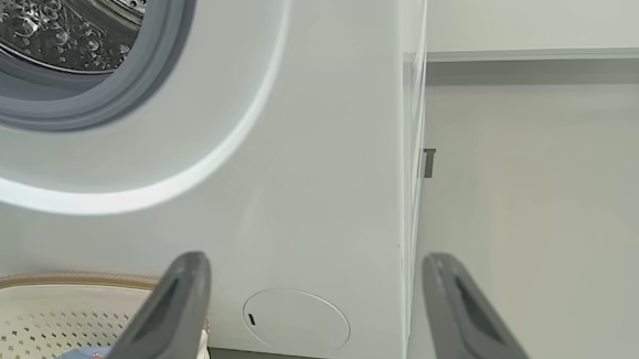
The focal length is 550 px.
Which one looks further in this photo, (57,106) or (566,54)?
(566,54)

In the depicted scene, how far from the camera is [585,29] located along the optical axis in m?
0.980

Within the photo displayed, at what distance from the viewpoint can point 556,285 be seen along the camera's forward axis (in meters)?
0.664

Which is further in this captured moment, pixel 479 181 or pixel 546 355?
pixel 479 181

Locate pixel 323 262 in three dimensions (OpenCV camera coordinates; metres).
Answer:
(0.003, 0.071, 0.474)

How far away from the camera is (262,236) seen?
466 mm

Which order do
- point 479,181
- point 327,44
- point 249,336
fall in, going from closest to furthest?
1. point 327,44
2. point 249,336
3. point 479,181

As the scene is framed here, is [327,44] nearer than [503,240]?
Yes

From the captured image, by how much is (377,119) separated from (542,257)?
42.2 cm

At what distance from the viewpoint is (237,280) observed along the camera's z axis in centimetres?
50.2

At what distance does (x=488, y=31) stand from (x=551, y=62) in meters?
0.209

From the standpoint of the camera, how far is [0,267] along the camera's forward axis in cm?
55.0

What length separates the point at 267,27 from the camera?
1.240ft

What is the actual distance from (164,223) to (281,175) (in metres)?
0.123

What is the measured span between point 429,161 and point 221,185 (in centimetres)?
52.0

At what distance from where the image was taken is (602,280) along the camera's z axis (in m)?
0.664

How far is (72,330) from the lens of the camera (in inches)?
21.91

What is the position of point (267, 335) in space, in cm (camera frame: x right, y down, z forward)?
(-5.4, 15.8, 54.9)

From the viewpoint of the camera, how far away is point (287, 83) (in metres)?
0.382

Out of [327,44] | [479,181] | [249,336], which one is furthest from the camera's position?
[479,181]

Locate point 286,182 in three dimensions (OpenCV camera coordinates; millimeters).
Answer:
(-27, 2, 429)

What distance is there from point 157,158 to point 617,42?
33.26 inches
